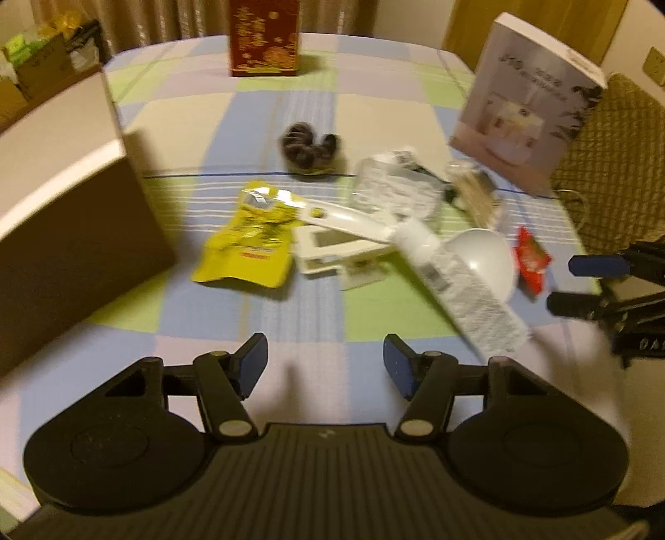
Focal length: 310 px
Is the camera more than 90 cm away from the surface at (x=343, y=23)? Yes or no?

Yes.

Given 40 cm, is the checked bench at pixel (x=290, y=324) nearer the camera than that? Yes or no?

Yes.

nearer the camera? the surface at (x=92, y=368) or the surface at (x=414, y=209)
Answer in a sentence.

Measured from the camera, the closer of the surface at (x=92, y=368) and the surface at (x=414, y=209) is the surface at (x=92, y=368).

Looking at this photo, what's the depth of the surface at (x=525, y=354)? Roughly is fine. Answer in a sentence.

The surface at (x=525, y=354) lies at roughly 22 cm from the camera.

